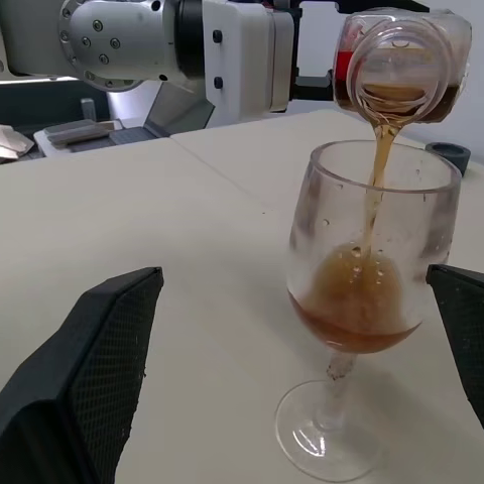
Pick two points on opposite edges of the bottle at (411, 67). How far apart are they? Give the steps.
Actual span ~ 4.9 cm
Edge pixels: (335, 65), (466, 70)
Span in the image = sqrt((466 - 335)**2 + (70 - 65)**2) = 131 px
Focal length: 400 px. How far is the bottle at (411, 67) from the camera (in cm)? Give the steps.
Depth = focal length * actual span / span in the image = 400 * 4.9 / 131 = 15.0 cm
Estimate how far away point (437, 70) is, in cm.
14.4
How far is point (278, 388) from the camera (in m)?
0.26
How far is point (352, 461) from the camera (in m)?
0.22
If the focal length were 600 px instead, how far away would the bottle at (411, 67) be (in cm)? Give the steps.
Depth = focal length * actual span / span in the image = 600 * 4.9 / 131 = 22.4 cm
